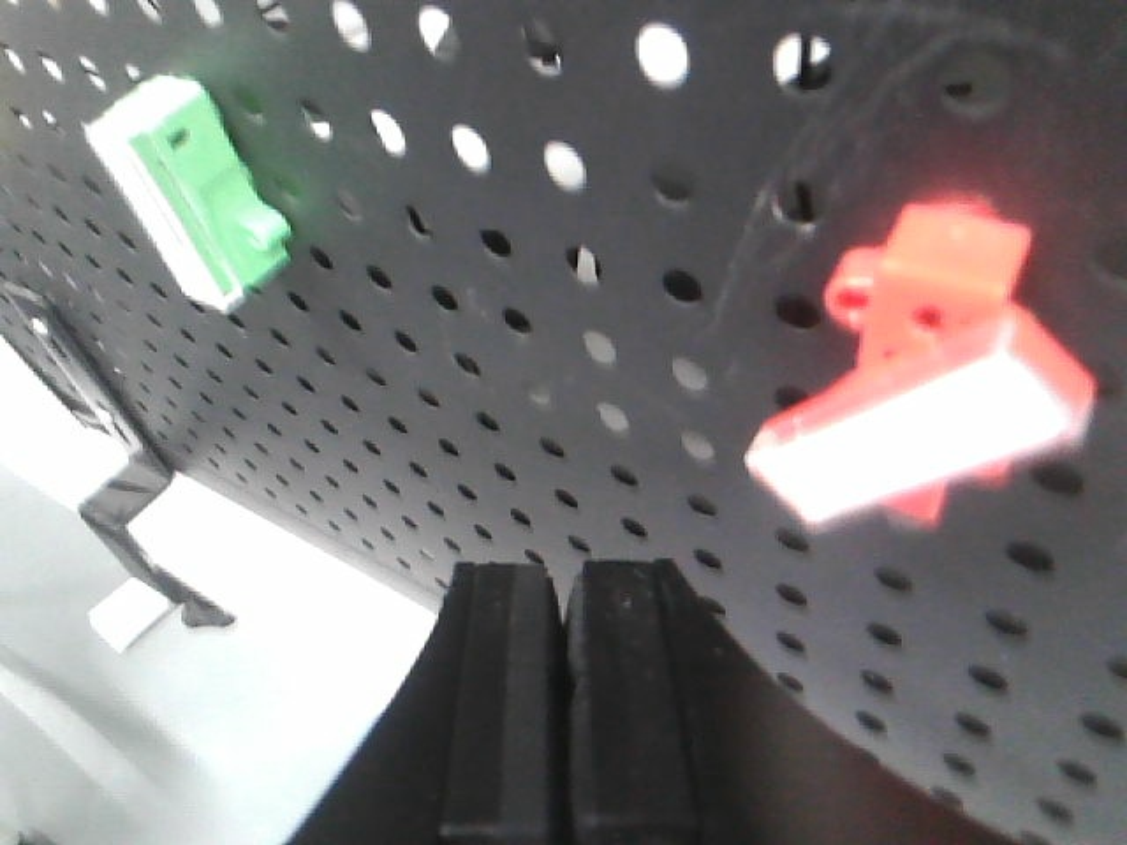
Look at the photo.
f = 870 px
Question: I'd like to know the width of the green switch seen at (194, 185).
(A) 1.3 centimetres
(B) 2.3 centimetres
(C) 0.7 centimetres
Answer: B

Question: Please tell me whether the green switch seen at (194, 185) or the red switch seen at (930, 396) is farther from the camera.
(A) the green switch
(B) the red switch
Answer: A

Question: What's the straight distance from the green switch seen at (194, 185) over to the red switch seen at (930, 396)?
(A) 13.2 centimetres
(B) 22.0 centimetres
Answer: A

